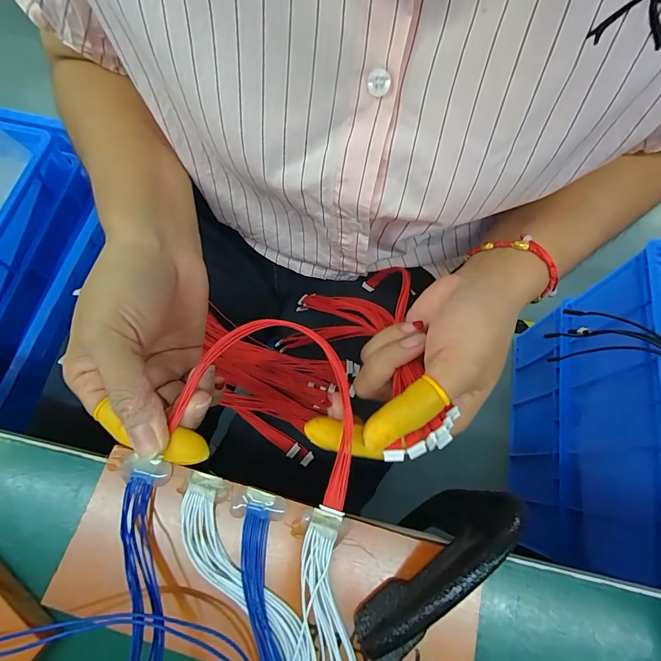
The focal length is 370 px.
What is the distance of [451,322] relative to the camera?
210mm

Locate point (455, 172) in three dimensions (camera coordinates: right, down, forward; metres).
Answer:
(0.070, -0.088, 0.208)

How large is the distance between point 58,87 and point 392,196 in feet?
0.943

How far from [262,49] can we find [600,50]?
155mm

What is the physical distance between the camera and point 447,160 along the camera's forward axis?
205mm

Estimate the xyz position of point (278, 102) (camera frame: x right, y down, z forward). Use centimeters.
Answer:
(-2.8, -12.4, 20.2)

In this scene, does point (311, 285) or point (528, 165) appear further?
point (311, 285)

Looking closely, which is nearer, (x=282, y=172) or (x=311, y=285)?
(x=282, y=172)

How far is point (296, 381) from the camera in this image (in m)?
0.322

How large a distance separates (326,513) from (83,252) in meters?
0.580

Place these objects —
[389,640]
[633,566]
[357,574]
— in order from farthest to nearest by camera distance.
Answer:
1. [633,566]
2. [357,574]
3. [389,640]

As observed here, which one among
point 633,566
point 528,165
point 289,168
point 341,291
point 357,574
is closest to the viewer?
point 357,574

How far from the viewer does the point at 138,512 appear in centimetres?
18.3

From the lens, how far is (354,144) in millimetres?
212

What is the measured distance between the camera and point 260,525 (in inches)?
7.31

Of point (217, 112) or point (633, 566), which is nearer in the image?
point (217, 112)

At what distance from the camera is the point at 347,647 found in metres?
0.170

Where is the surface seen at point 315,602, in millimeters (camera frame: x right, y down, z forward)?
(-7, 127, 174)

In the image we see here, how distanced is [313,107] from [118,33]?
0.117 meters

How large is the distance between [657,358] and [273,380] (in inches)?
22.13

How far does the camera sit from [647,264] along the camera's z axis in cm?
58.3

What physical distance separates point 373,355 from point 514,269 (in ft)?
0.344

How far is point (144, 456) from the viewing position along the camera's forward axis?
0.186 m
